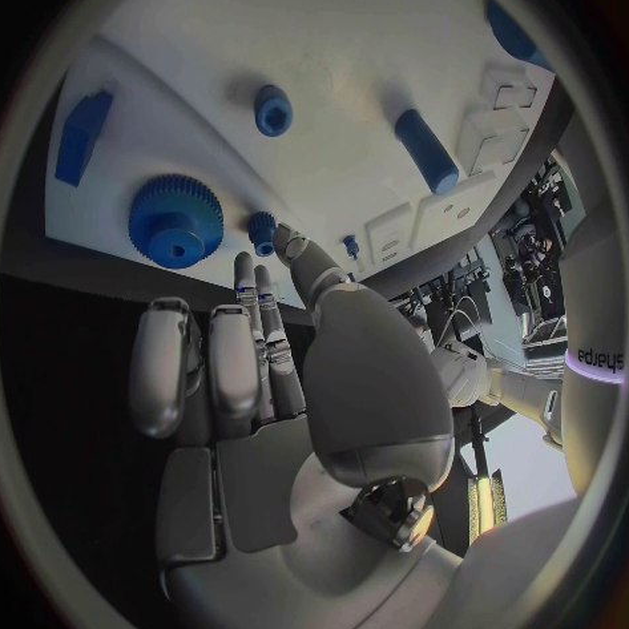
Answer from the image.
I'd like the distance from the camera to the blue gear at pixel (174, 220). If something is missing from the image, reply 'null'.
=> 2.9 inches.
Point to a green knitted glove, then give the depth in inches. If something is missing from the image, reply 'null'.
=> null
